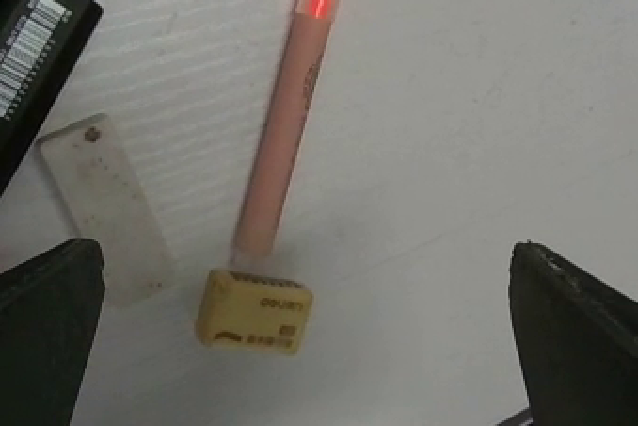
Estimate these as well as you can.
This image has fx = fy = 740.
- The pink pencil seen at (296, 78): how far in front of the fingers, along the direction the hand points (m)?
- Approximately 0.083 m.
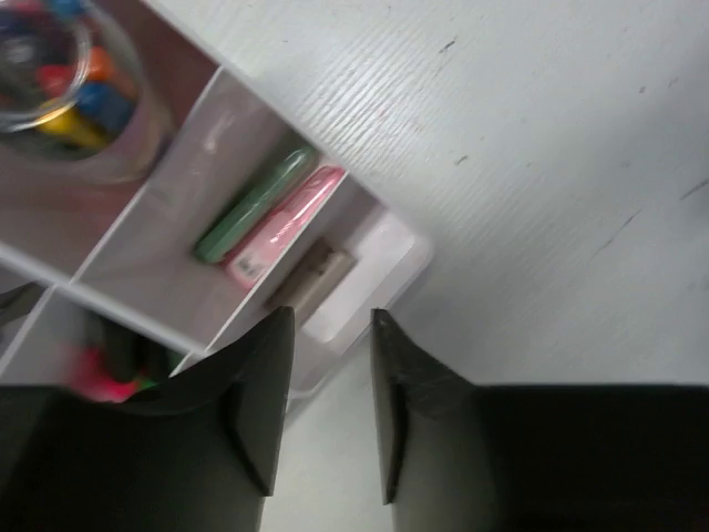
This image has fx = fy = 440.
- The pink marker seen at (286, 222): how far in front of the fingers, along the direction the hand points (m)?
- Approximately 0.092 m.
